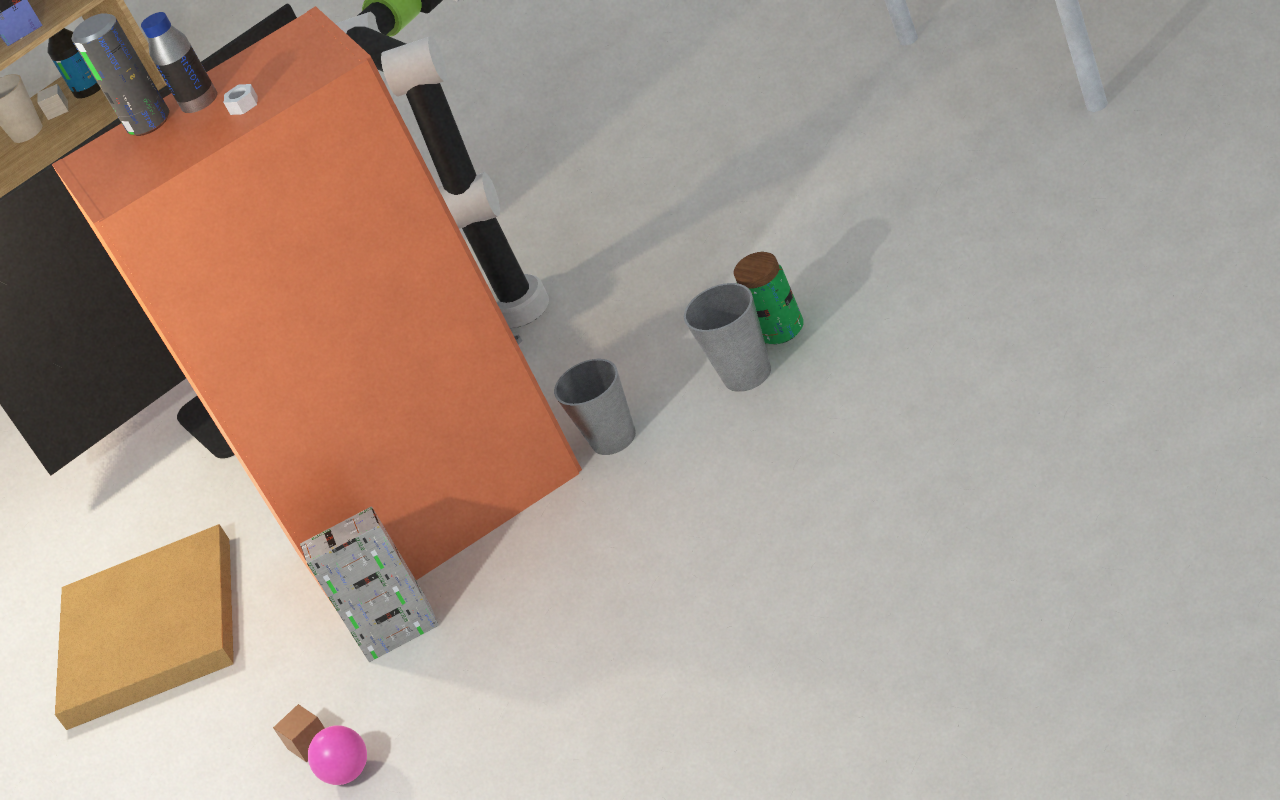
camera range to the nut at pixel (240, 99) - 8.5 feet
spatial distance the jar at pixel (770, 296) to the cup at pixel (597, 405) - 0.9 feet
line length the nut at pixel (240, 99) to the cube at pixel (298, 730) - 2.4 feet
